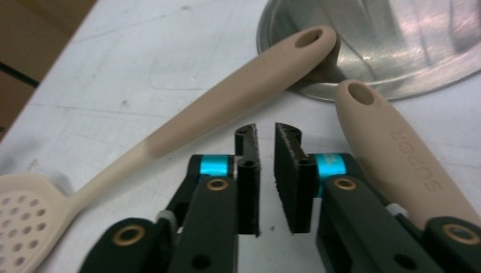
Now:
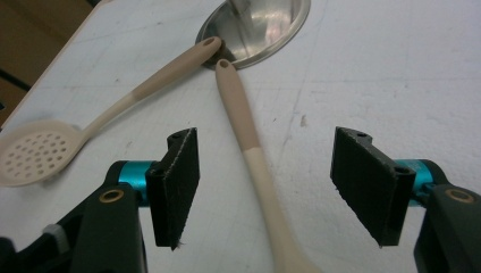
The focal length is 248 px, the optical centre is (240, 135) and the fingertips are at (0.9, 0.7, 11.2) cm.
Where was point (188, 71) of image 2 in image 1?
[263, 99]
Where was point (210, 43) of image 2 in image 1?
[312, 42]
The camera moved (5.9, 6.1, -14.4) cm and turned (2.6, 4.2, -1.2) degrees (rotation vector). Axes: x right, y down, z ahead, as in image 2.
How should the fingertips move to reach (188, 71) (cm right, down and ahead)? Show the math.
Match in image 1: (263, 99)
Lens distortion: small
Corrected for the turn = (263, 99) rotated by (-2.6, -4.2, 1.2) degrees = (245, 111)
Shift in x = 245 - 188 = 57 px
Pixels from centre = 245 - 240 = 5 px
Depth = (focal length * move right - pixels from centre * move ahead) / shift = (248 * 5.9 - 5 * (-14.4)) / 57 = (1463.2 - (-72)) / 57 = 1535.2 / 57 = 26.9 cm
Right of the camera = (x - centre x) * depth / focal length = (188 - 240) * 26.9 / 248 = -5.6 cm
Down from the camera = (y - centre y) * depth / focal length = (71 - 135) * 26.9 / 248 = -6.9 cm
From the fingertips = (right, down, depth) - fingertips = (-5.6, -6.9, 26.9) - (0.9, 0.7, 11.2) = (-6.5, -7.6, 15.7) cm
If I closed now, would that point be between the fingertips? no
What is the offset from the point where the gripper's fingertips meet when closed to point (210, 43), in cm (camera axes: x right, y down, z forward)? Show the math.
Match in image 1: (312, 42)
Lens distortion: small
Corrected for the turn = (312, 42) rotated by (-2.6, -4.2, 1.2) degrees = (293, 57)
Shift in x = 293 - 210 = 83 px
Pixels from centre = 293 - 240 = 53 px
Depth = (focal length * move right - pixels from centre * move ahead) / shift = (248 * 5.9 - 53 * (-14.4)) / 83 = (1463.2 - (-763.2)) / 83 = 2226.4 / 83 = 26.8 cm
Right of the camera = (x - centre x) * depth / focal length = (210 - 240) * 26.8 / 248 = -3.2 cm
Down from the camera = (y - centre y) * depth / focal length = (43 - 135) * 26.8 / 248 = -9.9 cm
From the fingertips = (right, down, depth) - fingertips = (-3.2, -9.9, 26.8) - (0.9, 0.7, 11.2) = (-4.1, -10.6, 15.6) cm
If I closed now, would that point be between the fingertips? no
